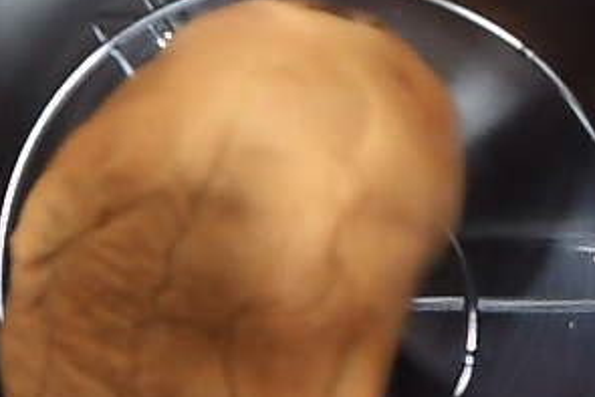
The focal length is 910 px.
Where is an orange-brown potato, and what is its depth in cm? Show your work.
Location: (216, 331)
Edge pixels: (11, 263), (384, 392)
Apparent size = sqrt((384 - 11)^2 + (392 - 263)^2) = 395 px
Actual size ≈ 4.4 cm
Distance = focal length * actual size / apparent size = 910 * 4.4 / 395 = 10.1 cm
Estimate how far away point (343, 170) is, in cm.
9.8
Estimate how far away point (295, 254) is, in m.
0.096
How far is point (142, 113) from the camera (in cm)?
10.3
